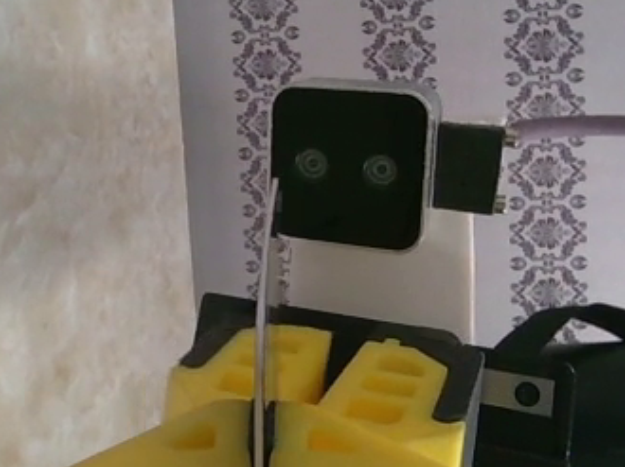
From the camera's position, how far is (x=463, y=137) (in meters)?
0.190

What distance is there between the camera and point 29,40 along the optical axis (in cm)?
42.0

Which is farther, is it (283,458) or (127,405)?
(127,405)

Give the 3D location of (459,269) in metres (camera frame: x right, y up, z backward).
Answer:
(0.037, -0.009, -0.196)

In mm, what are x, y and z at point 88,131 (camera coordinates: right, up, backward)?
(-154, 70, -497)

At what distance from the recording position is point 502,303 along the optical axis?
75.5 centimetres

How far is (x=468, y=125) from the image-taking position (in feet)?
0.625

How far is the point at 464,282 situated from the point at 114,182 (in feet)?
1.293

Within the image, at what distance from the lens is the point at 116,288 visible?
545mm

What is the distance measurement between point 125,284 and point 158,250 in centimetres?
7.1

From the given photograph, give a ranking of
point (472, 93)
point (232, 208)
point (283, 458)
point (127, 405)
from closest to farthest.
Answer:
1. point (283, 458)
2. point (127, 405)
3. point (472, 93)
4. point (232, 208)

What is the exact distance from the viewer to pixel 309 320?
195 millimetres

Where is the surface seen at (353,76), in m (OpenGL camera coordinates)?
(0.040, 0.155, -0.731)

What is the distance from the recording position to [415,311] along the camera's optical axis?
20.0 centimetres

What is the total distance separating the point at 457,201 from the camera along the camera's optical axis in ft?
0.637

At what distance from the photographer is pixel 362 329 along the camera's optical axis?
0.191 m

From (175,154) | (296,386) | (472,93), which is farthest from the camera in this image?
(472,93)

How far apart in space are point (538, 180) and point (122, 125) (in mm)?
400

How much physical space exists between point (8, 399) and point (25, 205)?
108mm

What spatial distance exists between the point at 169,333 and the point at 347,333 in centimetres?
48.6

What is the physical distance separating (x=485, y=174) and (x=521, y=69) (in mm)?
555

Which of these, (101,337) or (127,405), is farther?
(127,405)

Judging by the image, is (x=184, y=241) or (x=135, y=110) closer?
(x=135, y=110)
